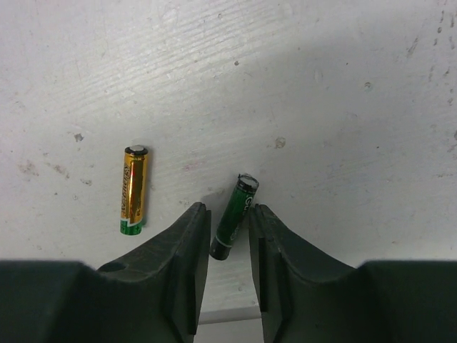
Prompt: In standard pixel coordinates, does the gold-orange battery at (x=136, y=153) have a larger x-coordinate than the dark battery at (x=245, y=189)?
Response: no

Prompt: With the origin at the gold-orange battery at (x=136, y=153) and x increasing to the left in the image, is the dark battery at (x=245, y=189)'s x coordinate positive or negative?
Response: negative

